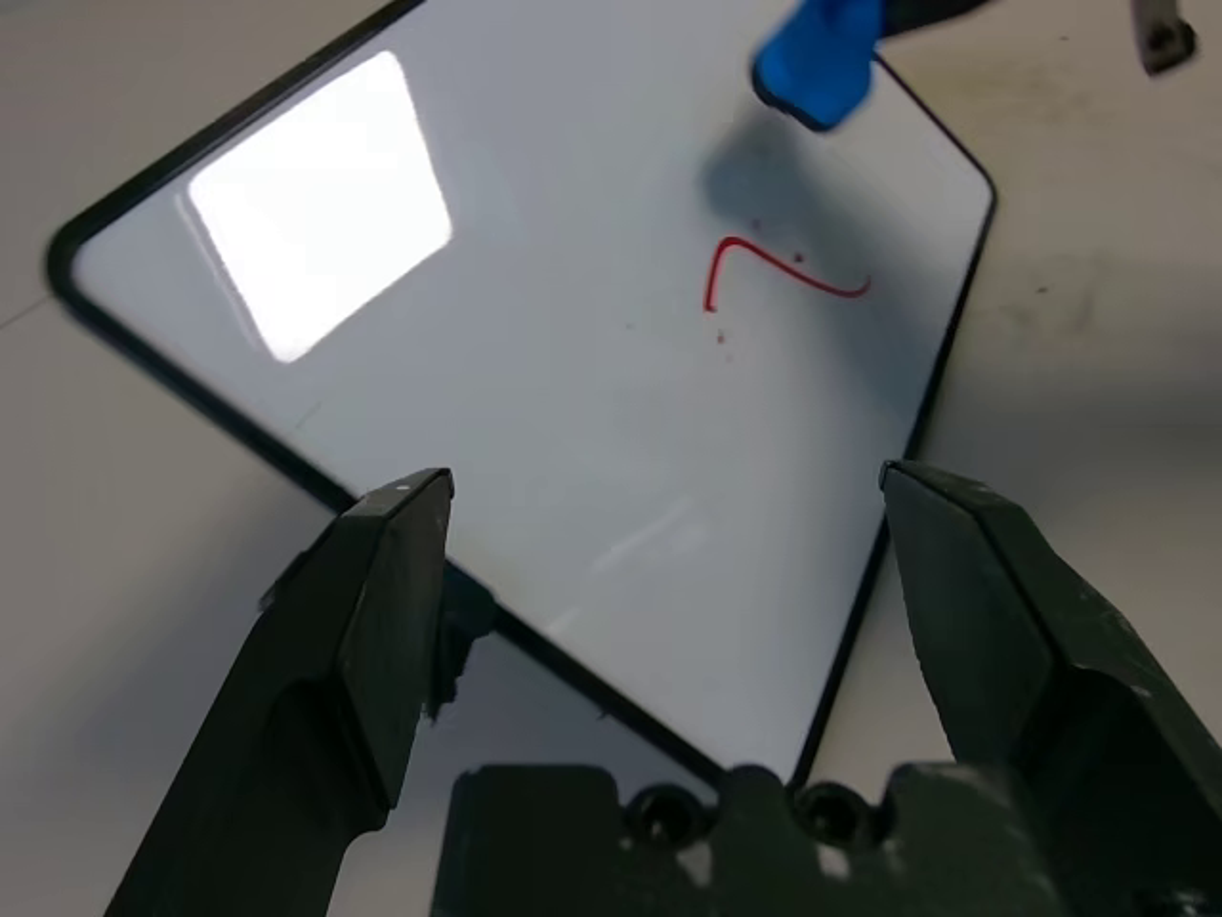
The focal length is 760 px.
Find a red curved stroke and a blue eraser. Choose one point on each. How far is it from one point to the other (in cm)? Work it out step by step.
Red curved stroke: pixel (728, 243), depth: about 24.5 cm
Blue eraser: pixel (812, 67), depth: about 23.3 cm
Offset across the image: about 5.7 cm
Depth offset = 24.5 - 23.3 = 1.2 cm
Distance = sqrt(offset across the image^2 + depth offset^2) = sqrt(5.7^2 + 1.2^2) = 5.8 cm
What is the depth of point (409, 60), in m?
0.204
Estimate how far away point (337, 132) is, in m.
0.186
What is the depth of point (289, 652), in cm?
7.8
